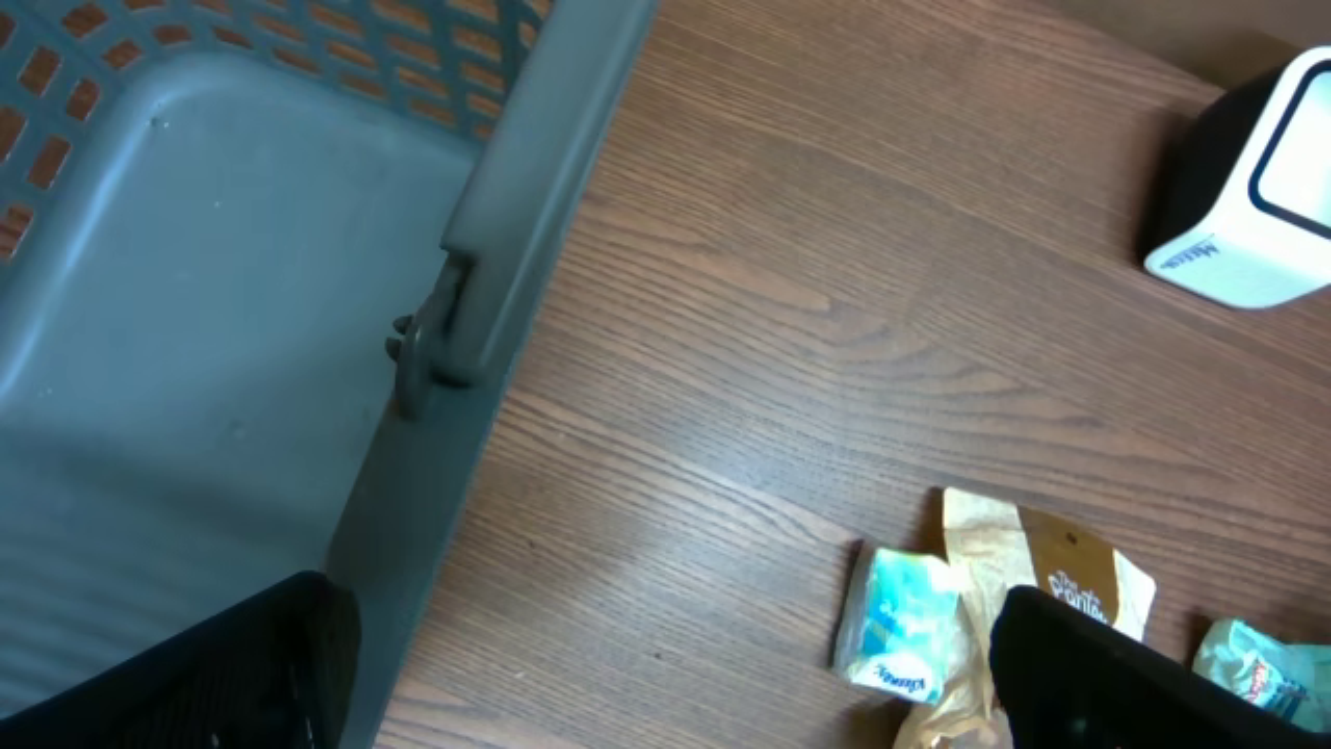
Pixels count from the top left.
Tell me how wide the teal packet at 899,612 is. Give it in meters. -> 0.057
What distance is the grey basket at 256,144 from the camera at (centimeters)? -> 34.8
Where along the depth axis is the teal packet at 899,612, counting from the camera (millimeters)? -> 352
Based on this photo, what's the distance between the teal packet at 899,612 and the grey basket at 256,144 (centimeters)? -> 41.5
